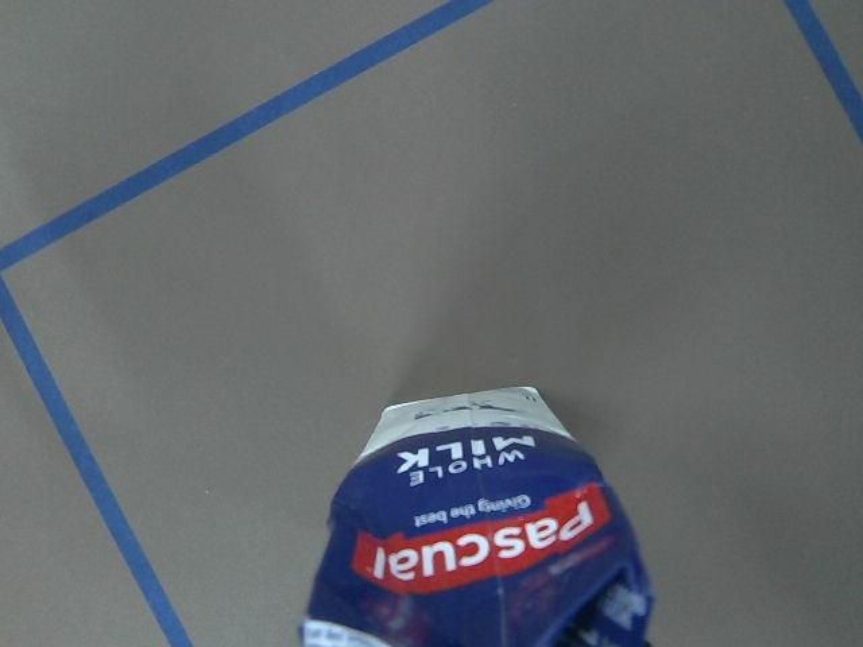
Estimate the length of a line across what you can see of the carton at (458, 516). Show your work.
True span ≈ 7.3 cm
Edge pixels: (328, 516), (627, 516)
Apparent span = 627 − 328 = 299 px
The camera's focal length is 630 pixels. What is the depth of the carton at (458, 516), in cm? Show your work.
Distance = focal length × true span / apparent span = 630 × 7.3 / 299 = 15.4 cm
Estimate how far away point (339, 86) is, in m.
0.296
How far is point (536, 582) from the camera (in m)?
0.130
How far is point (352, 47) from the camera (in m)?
0.296
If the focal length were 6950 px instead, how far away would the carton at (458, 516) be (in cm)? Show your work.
Distance = focal length × true span / apparent span = 6950 × 7.3 / 299 = 169.7 cm
